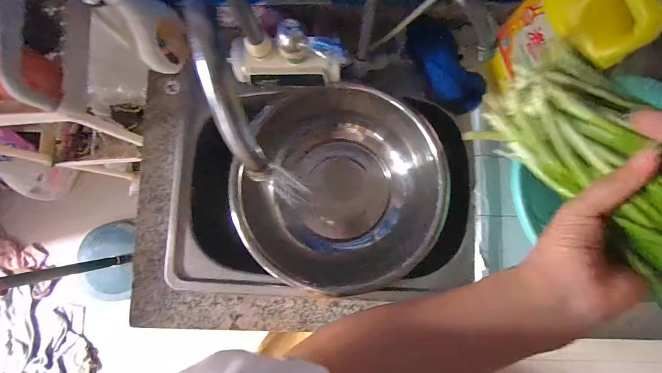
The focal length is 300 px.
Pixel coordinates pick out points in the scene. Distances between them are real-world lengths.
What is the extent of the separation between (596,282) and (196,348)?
1.65m

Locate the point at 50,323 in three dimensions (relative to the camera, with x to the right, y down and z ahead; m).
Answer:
(-1.127, 0.552, 1.222)

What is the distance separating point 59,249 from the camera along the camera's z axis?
1306 mm

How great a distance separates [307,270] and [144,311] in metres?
0.28

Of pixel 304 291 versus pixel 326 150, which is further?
pixel 326 150

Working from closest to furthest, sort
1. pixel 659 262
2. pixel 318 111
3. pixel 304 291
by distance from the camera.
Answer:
1. pixel 659 262
2. pixel 304 291
3. pixel 318 111

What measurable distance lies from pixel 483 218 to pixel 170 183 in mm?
535

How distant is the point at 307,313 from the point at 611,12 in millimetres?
548

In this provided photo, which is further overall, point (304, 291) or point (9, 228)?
point (9, 228)

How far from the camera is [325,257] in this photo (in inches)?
19.97

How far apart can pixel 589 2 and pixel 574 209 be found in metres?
0.27

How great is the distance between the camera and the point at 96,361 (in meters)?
1.21

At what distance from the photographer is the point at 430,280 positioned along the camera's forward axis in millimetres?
505

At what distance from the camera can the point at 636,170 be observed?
0.21 m

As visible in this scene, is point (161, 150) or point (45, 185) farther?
point (45, 185)

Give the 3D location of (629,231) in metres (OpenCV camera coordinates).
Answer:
(0.218, 0.033, 0.222)

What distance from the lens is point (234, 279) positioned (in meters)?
0.51

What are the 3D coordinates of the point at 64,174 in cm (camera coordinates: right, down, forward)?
(-111.0, -4.9, 126.6)

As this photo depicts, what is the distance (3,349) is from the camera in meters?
1.20

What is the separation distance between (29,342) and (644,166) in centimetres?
190.6

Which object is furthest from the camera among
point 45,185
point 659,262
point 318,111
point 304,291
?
point 45,185

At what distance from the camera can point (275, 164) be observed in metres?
0.59

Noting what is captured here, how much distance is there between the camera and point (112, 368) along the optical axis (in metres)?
1.25
